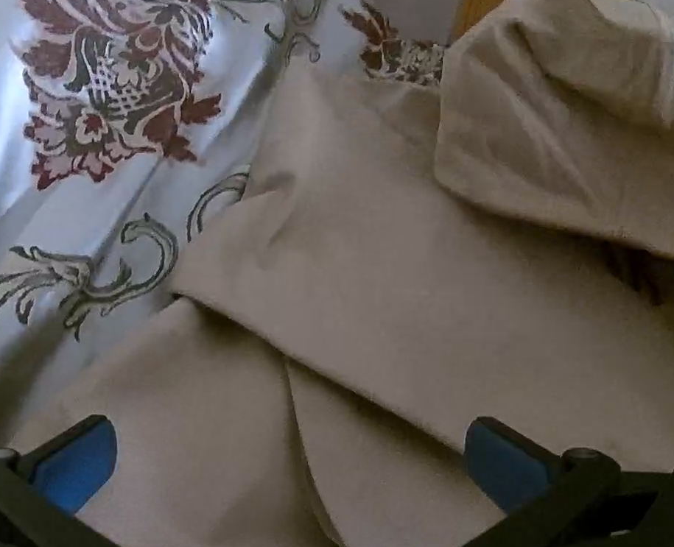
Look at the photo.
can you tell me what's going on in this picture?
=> a rumpled tan piece of clothing or fabric lies on a pale cloth with a dark red and green floral pattern, with two blue-padded gripper fingers at the bottom.
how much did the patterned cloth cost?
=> i can't tell the price of the cloth from a photo.
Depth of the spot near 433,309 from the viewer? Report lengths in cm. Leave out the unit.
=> 26.3
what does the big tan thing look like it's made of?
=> it seems to be made of a soft woven fabric, maybe cotton.
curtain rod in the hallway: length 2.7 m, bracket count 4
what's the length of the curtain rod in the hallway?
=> 2.7 m
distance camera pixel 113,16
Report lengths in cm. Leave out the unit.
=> 28.2
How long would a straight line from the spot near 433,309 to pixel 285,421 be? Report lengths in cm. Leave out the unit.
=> 10.5
